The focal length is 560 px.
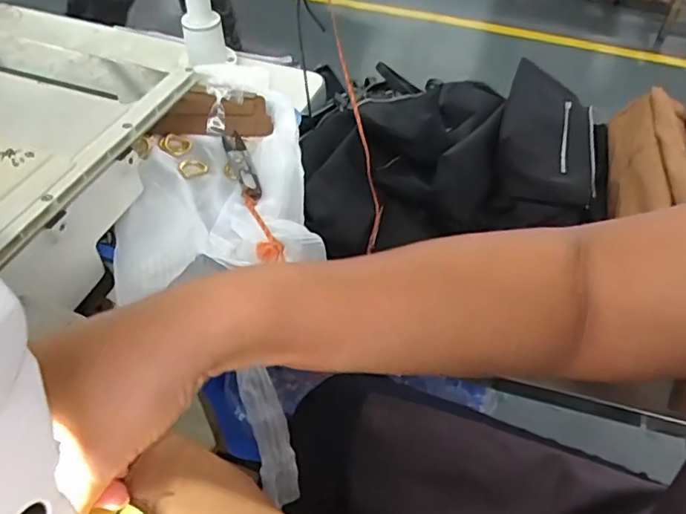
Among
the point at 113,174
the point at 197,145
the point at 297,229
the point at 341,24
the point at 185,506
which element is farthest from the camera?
the point at 341,24

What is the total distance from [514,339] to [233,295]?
15.2cm

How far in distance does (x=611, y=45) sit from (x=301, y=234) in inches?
88.38

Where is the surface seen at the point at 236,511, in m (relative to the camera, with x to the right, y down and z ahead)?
(-0.051, 0.121, 0.269)

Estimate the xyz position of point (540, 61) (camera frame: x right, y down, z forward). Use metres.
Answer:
(0.898, -0.891, 2.563)

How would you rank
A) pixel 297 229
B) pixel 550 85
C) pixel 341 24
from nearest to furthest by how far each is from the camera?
pixel 297 229 < pixel 550 85 < pixel 341 24

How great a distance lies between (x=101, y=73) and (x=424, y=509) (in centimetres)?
52.2

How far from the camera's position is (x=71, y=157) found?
46.1 centimetres

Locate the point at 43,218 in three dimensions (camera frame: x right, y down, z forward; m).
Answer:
(-0.224, -0.029, 0.420)

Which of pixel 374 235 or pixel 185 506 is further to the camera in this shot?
pixel 374 235

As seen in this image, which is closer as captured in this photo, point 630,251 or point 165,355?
point 165,355

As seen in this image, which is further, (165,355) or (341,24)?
(341,24)

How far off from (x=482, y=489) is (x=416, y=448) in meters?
0.065

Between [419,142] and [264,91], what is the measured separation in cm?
20.0

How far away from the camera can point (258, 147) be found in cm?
60.2

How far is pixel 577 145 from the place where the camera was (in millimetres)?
705

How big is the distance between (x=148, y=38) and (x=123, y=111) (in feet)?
1.198

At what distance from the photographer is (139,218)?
1.676 feet

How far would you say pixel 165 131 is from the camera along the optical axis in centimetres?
61.6

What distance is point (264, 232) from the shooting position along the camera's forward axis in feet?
1.703

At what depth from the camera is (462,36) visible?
253.4 cm

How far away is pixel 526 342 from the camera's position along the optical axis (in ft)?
0.998

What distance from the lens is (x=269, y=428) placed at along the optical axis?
49.3cm
